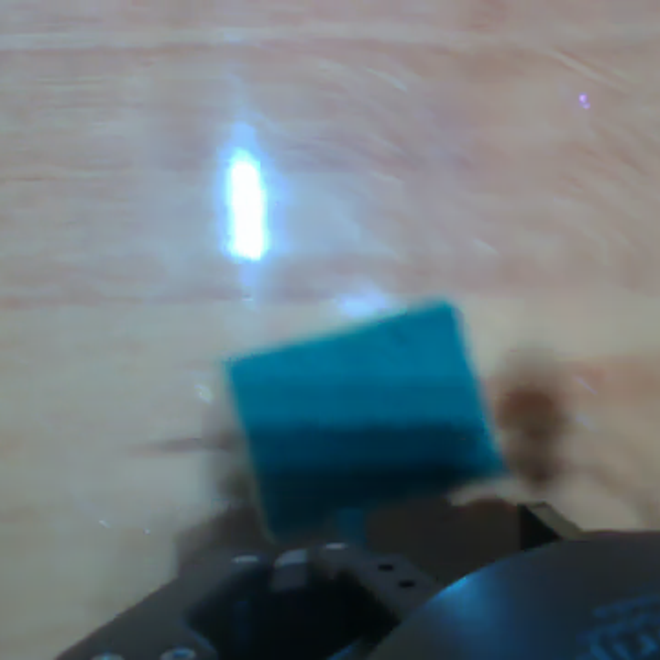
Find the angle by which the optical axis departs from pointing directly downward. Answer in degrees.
5
